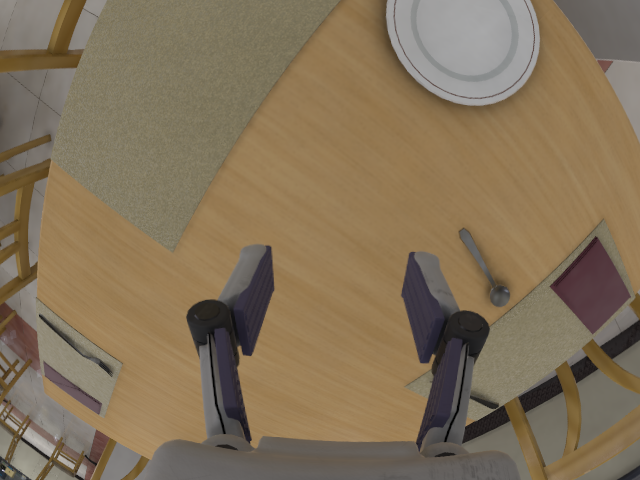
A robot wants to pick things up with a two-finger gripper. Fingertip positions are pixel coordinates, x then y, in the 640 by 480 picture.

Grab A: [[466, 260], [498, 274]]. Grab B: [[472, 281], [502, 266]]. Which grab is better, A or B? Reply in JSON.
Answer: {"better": "B", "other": "slips"}

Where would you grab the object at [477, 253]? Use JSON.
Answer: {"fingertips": [[476, 280], [498, 267]]}

